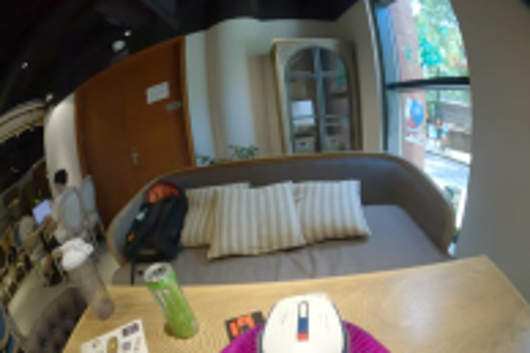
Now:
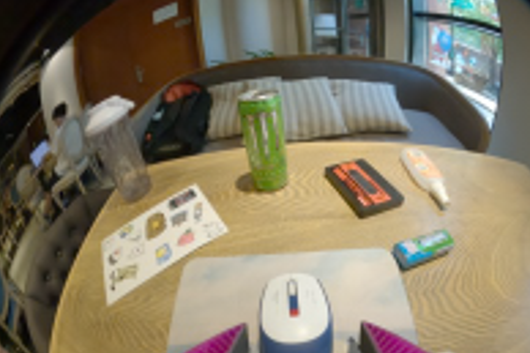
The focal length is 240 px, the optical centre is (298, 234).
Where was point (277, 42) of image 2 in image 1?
[259, 132]
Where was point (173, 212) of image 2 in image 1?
[123, 339]
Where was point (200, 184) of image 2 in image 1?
[143, 320]
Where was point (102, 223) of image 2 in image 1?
[81, 328]
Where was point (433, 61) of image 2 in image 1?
[407, 138]
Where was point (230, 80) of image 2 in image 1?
[204, 185]
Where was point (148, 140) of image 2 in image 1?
[130, 242]
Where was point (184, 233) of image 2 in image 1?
out of view
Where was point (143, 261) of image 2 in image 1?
out of view
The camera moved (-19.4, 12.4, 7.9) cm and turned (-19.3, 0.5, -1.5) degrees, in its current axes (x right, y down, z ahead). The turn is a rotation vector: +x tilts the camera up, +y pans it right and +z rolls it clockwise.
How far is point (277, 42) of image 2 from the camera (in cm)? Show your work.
Match in image 1: (259, 132)
Lens distortion: too large to triangulate
Estimated depth: about 196.1 cm
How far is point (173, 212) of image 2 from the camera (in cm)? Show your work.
Match in image 1: (123, 339)
Lens distortion: too large to triangulate
Estimated depth: about 36.1 cm
